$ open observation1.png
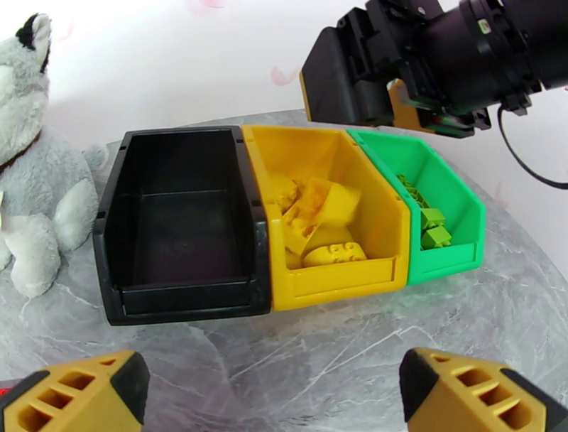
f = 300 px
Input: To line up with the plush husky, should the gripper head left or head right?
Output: Left
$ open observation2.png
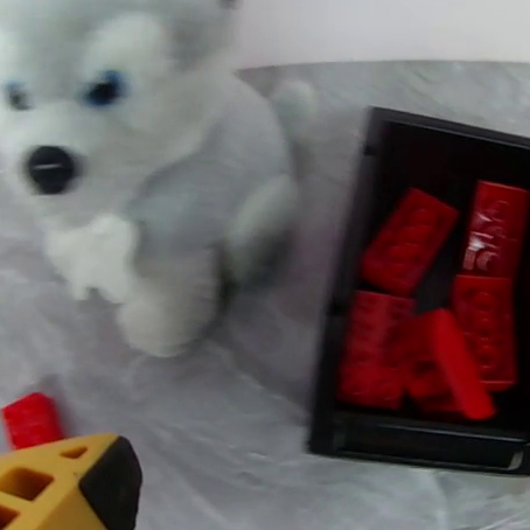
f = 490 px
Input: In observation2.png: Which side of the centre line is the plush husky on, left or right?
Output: Left
